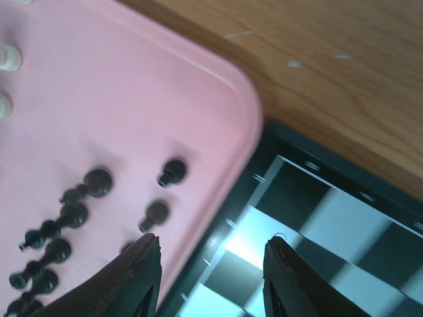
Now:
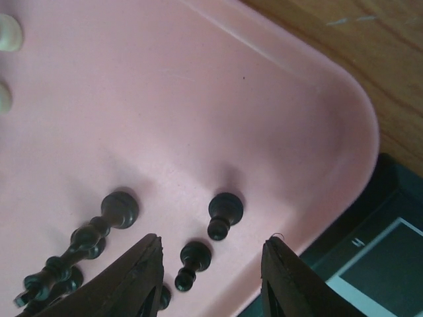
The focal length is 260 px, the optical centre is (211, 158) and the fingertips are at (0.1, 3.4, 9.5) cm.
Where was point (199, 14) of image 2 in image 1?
[143, 36]
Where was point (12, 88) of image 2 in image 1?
[13, 97]
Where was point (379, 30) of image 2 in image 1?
[254, 39]
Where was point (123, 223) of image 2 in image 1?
[99, 192]
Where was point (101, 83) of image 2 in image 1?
[79, 89]
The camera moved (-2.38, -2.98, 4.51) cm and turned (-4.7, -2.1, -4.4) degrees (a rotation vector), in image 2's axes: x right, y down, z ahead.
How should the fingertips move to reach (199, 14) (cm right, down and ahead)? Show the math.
In image 1: (143, 36)
Lens distortion: small
Without the rotation = (143, 36) rotated by (4.7, 2.1, 4.4) degrees = (161, 5)
Disparity in x = 161 − 199 = -38 px
Pixels from centre = 161 − 211 = -50 px
Depth = (focal length × move right − pixels from centre × move ahead) ÷ disparity = (260 × (-2.38) − (-50) × 4.51) ÷ (-38) = (-618.8 − (-225.5)) ÷ (-38) = -393.3 ÷ (-38) = 10.3 cm
Right of the camera = (x − centre x) × depth ÷ focal length = (199 − 211) × 10.3 ÷ 260 = -0.5 cm
Down from the camera = (y − centre y) × depth ÷ focal length = (14 − 158) × 10.3 ÷ 260 = -5.7 cm
Offset = (right, down, depth) − fingertips = (-0.5, -5.7, 10.3) − (0.1, 3.4, 9.5) = (-0.6, -9.1, 0.8) cm
Between the fingers? no
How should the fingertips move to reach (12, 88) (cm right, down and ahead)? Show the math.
In image 1: (13, 97)
Lens distortion: small
Without the rotation = (13, 97) rotated by (4.7, 2.1, 4.4) degrees = (29, 61)
Disparity in y = 61 − 88 = -27 px
Pixels from centre = 61 − 158 = -97 px
Depth = (focal length × move down − pixels from centre × move ahead) ÷ disparity = (260 × (-2.98) − (-97) × 4.51) ÷ (-27) = (-774.8 − (-437.47)) ÷ (-27) = -337.33 ÷ (-27) = 12.5 cm
Right of the camera = (x − centre x) × depth ÷ focal length = (12 − 211) × 12.5 ÷ 260 = -9.6 cm
Down from the camera = (y − centre y) × depth ÷ focal length = (88 − 158) × 12.5 ÷ 260 = -3.4 cm
Offset = (right, down, depth) − fingertips = (-9.6, -3.4, 12.5) − (0.1, 3.4, 9.5) = (-9.7, -6.8, 3.0) cm
Between the fingers? no
